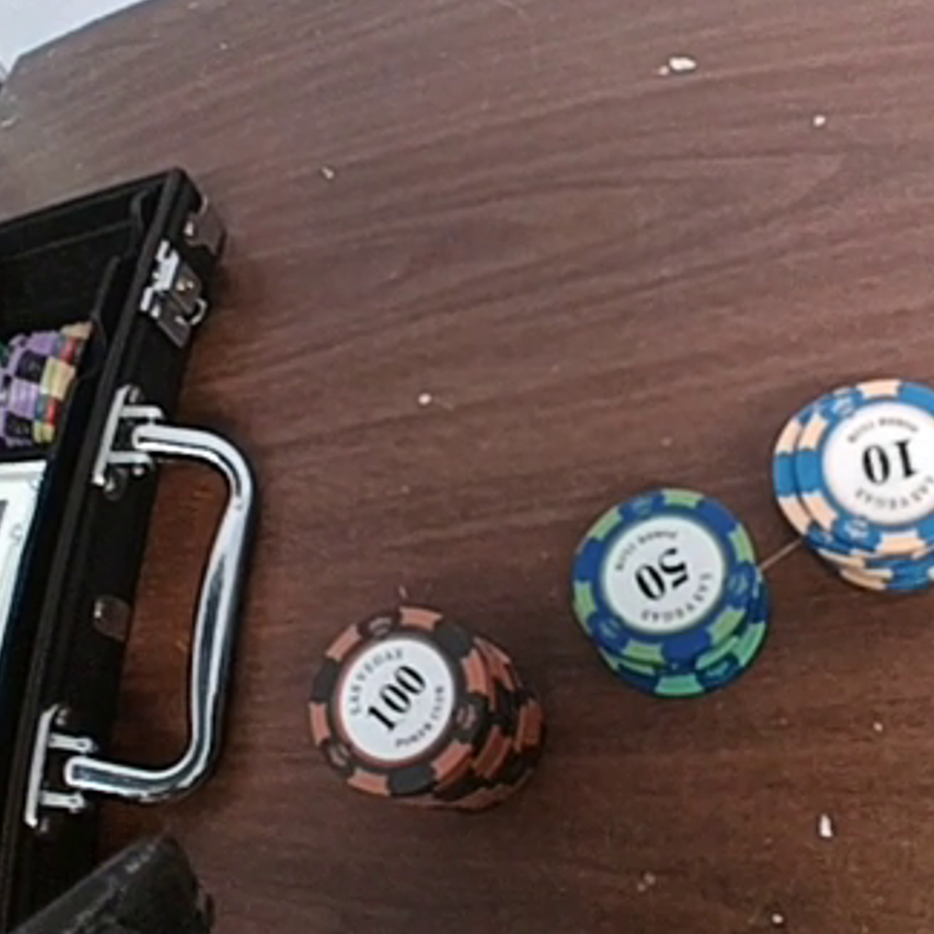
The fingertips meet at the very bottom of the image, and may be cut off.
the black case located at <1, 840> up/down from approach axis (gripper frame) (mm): down by 85
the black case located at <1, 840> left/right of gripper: left
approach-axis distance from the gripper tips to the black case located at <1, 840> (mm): 64
